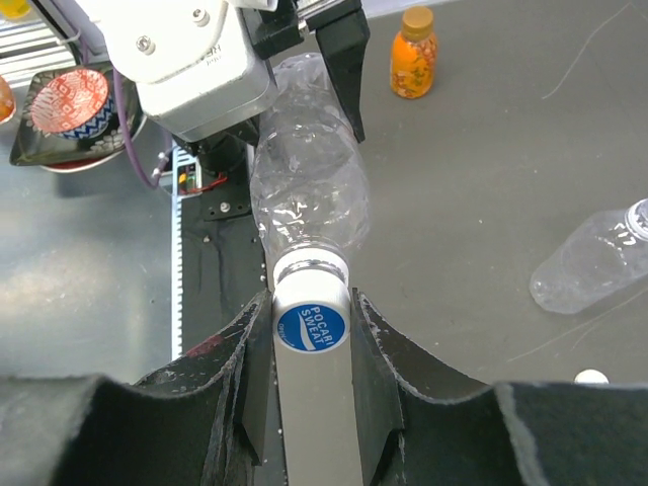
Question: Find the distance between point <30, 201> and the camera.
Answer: roughly 61.4 cm

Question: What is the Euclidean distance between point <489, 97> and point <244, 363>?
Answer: roughly 61.3 cm

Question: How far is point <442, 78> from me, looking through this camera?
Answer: roughly 60.5 cm

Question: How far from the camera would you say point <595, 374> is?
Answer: roughly 42.4 cm

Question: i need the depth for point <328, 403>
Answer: roughly 45.3 cm

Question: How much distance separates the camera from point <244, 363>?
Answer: roughly 8.3 cm

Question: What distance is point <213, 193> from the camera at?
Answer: roughly 56.9 cm

